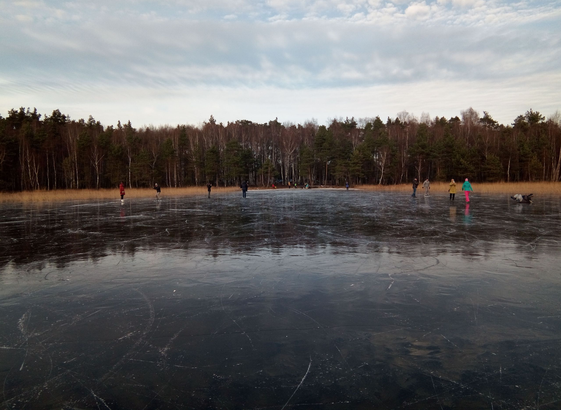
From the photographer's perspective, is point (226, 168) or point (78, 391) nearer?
point (78, 391)

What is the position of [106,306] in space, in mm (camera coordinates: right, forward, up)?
(-2289, 4684, -1331)

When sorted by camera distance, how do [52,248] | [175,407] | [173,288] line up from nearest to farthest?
[175,407]
[173,288]
[52,248]

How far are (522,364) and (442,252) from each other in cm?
486

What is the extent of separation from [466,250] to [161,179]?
6584 centimetres

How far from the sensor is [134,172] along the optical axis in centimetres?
5697

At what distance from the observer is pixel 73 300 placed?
16.2 ft

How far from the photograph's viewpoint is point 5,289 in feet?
18.0

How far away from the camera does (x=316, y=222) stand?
13.5 metres

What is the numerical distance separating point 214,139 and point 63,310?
70795mm

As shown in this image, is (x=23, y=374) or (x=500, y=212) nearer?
(x=23, y=374)

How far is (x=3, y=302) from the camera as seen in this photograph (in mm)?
4883

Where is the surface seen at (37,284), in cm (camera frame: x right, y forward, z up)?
(-391, 572, -128)

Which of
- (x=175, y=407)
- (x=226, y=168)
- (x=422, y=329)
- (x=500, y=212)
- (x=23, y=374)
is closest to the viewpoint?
(x=175, y=407)

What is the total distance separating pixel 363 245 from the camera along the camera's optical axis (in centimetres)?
859

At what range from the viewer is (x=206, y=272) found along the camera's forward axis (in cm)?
634

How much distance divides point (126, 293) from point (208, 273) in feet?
4.77

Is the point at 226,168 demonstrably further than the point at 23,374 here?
Yes

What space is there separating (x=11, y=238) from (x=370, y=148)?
61913 mm

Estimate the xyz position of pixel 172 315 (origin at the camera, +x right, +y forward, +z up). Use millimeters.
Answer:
(-1312, 4324, -1341)

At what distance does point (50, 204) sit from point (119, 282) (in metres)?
26.6

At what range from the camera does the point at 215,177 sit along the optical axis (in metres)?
68.8

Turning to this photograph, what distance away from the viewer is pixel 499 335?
3641 mm
